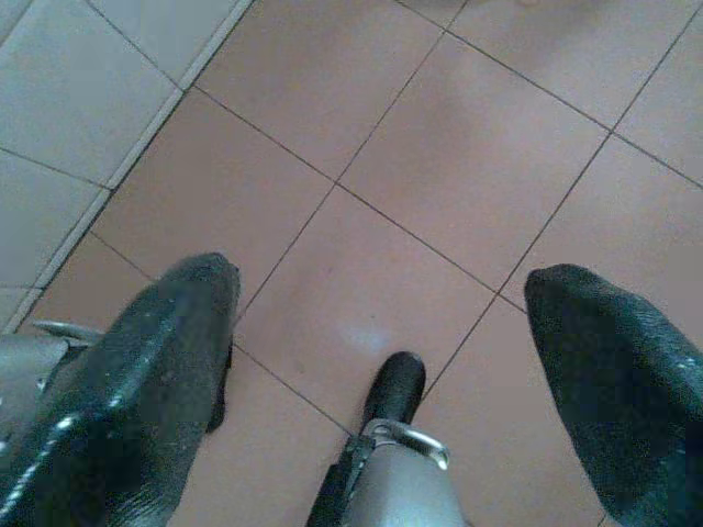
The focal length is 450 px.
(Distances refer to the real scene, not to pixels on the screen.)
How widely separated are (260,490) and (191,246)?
0.397 metres

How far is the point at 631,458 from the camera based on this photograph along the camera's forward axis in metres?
0.066

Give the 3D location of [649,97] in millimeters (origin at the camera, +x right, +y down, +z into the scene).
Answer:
(460, -249, 684)

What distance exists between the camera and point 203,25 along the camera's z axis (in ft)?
2.334

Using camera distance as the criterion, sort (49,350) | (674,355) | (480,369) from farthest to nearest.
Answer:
(480,369) → (49,350) → (674,355)

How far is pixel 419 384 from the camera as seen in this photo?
670 mm

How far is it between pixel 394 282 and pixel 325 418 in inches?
9.20

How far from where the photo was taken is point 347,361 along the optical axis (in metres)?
0.687

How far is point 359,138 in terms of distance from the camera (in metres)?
0.714

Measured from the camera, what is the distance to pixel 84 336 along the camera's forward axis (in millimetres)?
353

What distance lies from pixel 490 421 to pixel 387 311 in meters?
0.223

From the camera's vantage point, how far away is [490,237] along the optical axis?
2.238ft

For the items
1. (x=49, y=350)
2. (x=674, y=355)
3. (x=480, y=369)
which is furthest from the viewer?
(x=480, y=369)

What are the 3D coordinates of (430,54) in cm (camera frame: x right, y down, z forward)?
(12.7, -33.1, 72.0)

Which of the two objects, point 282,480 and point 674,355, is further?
point 282,480

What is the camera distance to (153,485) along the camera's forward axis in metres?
0.064

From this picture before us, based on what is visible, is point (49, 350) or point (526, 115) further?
point (526, 115)

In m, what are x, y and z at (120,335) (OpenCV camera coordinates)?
(-0.033, 0.011, 0.063)

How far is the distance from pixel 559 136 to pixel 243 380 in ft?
2.042

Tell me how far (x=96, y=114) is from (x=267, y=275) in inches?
13.27

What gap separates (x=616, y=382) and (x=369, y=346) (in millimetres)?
630

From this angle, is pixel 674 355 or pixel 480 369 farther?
pixel 480 369

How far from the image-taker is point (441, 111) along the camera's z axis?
0.707 meters
